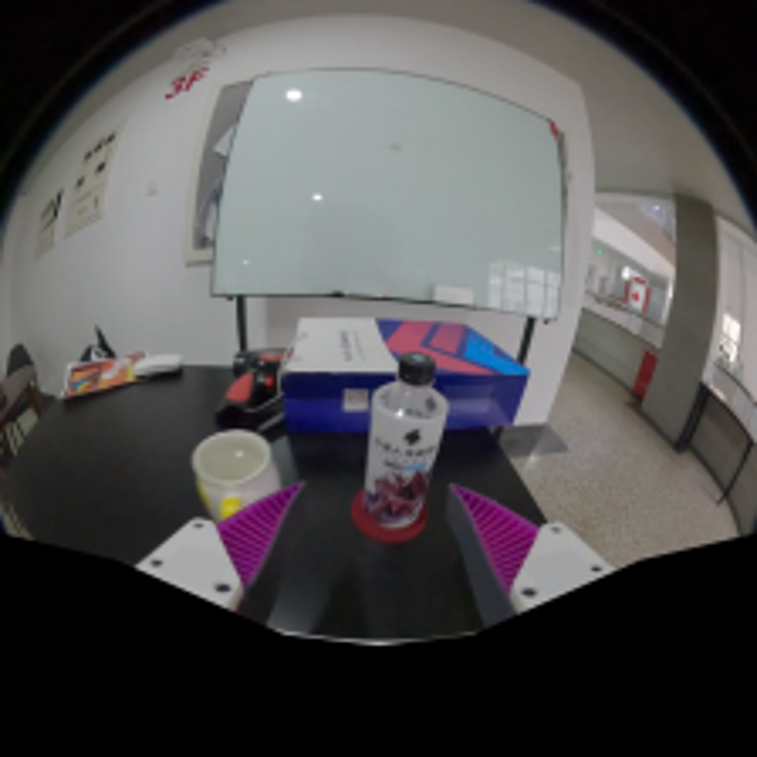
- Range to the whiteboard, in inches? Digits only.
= 29.8
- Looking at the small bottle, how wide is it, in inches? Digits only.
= 2.3
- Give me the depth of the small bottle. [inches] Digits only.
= 9.2
